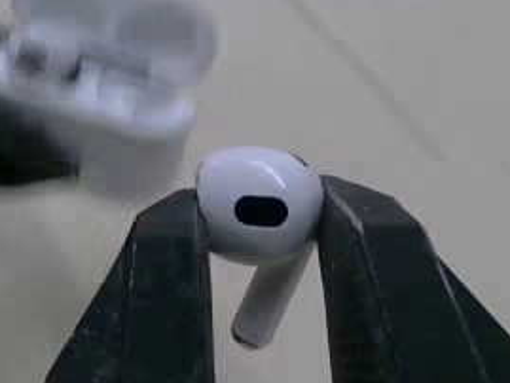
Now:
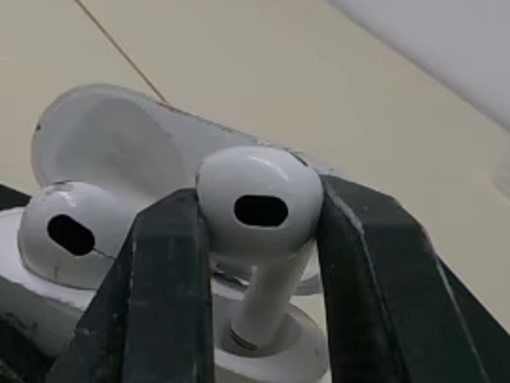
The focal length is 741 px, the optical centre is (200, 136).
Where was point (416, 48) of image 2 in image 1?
out of view
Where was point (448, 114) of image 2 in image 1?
out of view
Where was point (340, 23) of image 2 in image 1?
out of view
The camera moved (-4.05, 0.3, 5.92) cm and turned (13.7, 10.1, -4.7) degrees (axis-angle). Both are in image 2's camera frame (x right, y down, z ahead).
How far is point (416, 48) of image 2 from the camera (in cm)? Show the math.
In image 1: out of view, so can't triangulate
Estimated depth ≈ 80.8 cm
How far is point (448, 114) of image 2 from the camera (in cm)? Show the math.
In image 1: out of view, so can't triangulate
Estimated depth ≈ 68.0 cm
